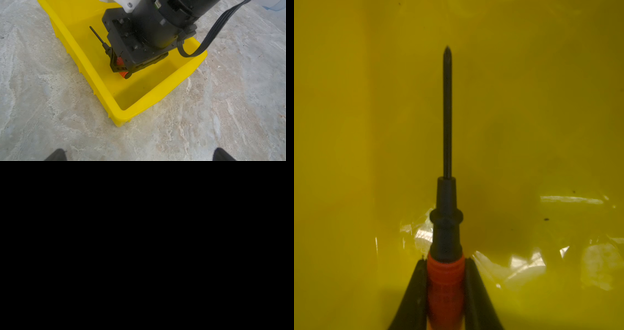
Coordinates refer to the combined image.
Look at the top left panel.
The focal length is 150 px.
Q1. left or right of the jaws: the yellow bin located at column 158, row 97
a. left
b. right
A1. b. right

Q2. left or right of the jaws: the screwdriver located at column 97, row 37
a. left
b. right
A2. a. left

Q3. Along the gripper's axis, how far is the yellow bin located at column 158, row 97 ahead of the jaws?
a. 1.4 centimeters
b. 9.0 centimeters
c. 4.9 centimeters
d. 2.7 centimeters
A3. b. 9.0 centimeters

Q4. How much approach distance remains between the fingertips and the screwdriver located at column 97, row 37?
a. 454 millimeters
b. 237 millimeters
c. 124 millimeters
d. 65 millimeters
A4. b. 237 millimeters

